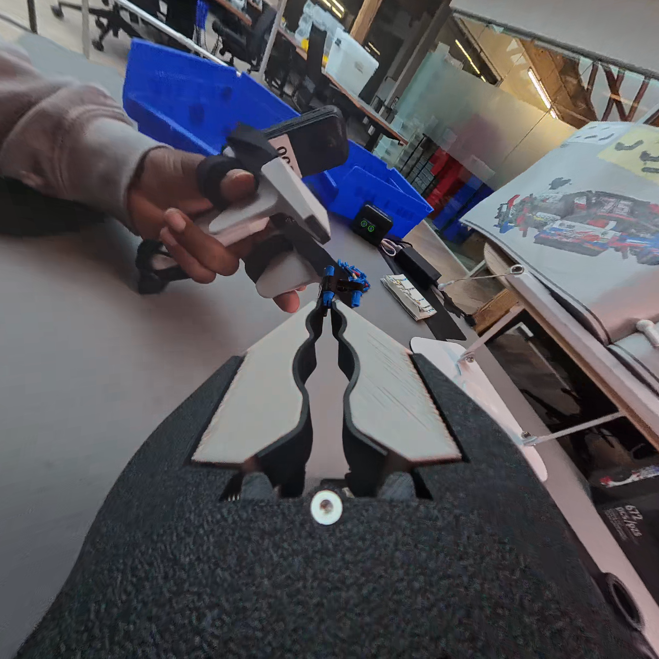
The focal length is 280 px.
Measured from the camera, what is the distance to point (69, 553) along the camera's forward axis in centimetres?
12.8

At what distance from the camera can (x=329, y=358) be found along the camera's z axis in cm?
30.4

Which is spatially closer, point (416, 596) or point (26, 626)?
point (416, 596)

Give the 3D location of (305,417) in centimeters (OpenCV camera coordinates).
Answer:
(-0.6, 2.4, 7.4)

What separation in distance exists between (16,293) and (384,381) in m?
0.249

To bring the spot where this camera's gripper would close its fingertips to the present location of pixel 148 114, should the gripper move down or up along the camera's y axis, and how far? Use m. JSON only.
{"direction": "up", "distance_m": 0.255}

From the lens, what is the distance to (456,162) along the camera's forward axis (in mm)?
4451

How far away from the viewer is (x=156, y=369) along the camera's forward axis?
20.0cm

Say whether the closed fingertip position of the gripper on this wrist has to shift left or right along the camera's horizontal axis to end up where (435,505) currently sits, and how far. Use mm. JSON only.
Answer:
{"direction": "right", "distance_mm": 20}

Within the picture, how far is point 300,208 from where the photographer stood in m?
0.144

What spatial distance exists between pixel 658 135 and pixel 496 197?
153mm

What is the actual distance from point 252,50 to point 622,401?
4377mm

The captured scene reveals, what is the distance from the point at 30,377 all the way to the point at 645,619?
2.045ft

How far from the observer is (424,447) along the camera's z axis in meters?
0.066

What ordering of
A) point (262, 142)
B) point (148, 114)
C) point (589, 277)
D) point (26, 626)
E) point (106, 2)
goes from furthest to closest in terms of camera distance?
point (106, 2)
point (148, 114)
point (589, 277)
point (262, 142)
point (26, 626)

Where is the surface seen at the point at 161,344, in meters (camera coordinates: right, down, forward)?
(-0.130, 0.012, 0.214)

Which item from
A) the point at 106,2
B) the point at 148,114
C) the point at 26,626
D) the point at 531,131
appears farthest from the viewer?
the point at 531,131

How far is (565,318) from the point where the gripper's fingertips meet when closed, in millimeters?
269

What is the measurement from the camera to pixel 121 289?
0.742 feet

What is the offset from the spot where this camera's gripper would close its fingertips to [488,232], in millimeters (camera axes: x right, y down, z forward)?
(206, -111, 205)

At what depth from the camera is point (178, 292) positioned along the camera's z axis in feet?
0.833

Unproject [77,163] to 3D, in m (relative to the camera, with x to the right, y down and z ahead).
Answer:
(-0.194, -0.128, 0.214)

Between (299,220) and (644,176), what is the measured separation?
388mm

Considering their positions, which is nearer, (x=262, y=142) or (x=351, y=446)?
(x=351, y=446)

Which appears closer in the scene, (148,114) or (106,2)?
(148,114)

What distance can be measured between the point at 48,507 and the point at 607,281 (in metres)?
0.444

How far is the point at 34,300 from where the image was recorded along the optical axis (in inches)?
7.36
